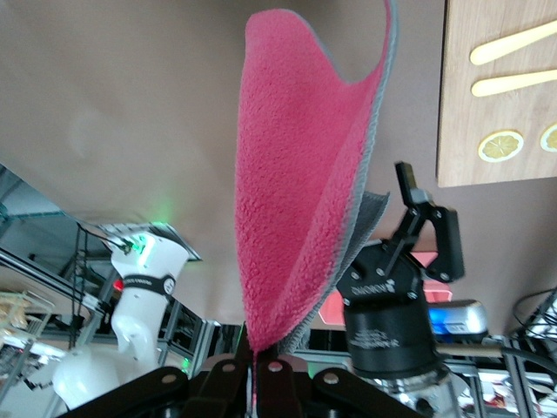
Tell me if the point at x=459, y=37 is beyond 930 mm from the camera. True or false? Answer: false
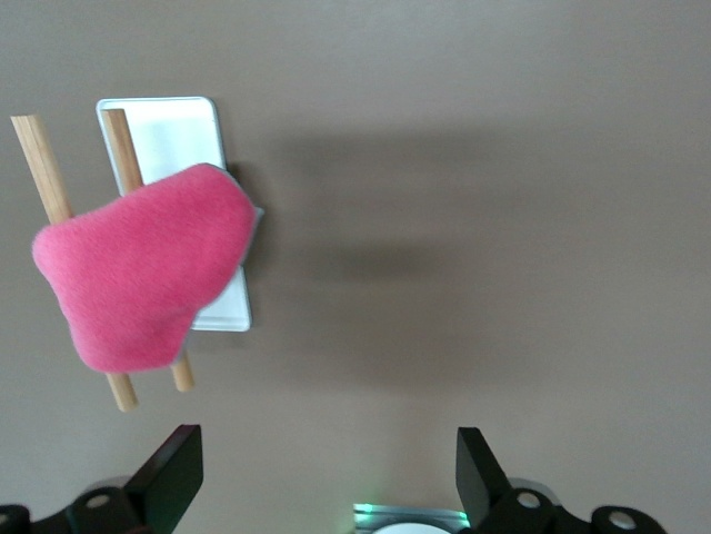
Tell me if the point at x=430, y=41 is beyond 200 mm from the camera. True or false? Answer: true
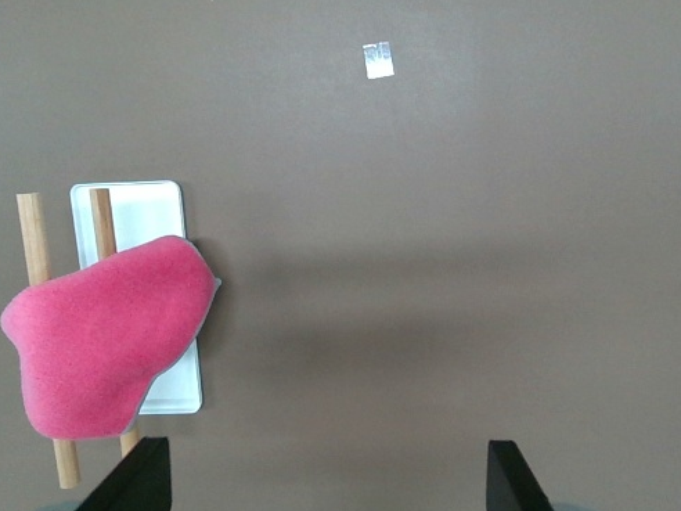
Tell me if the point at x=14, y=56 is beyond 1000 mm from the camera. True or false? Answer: false
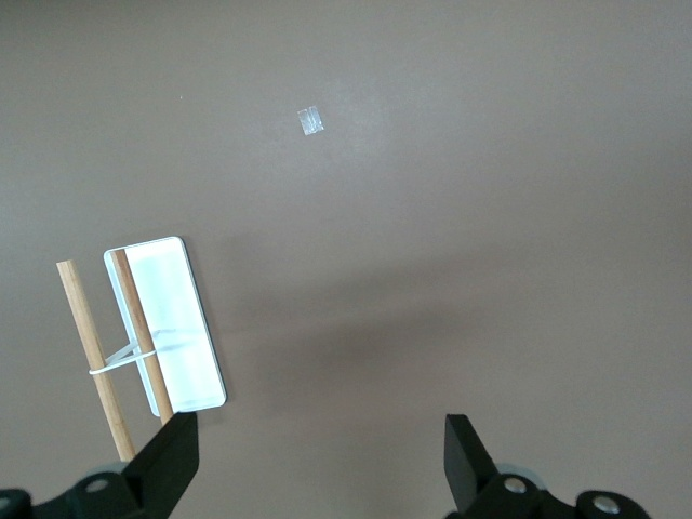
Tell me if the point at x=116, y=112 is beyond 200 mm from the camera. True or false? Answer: true
